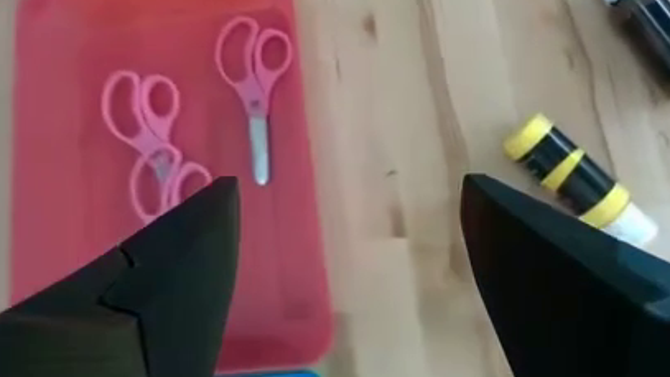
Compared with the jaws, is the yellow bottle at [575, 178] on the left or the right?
right
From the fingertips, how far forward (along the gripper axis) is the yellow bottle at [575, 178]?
~198 millimeters
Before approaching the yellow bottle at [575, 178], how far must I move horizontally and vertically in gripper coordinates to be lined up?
151 millimeters right / 97 millimeters down
